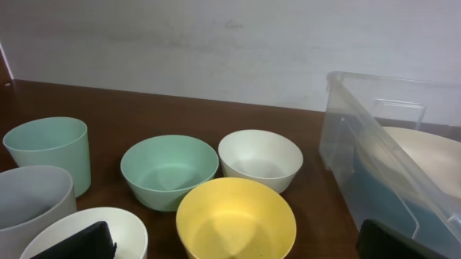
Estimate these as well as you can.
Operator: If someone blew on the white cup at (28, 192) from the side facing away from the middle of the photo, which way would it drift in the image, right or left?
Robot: Right.
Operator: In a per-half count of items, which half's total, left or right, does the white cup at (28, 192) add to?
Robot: Left.
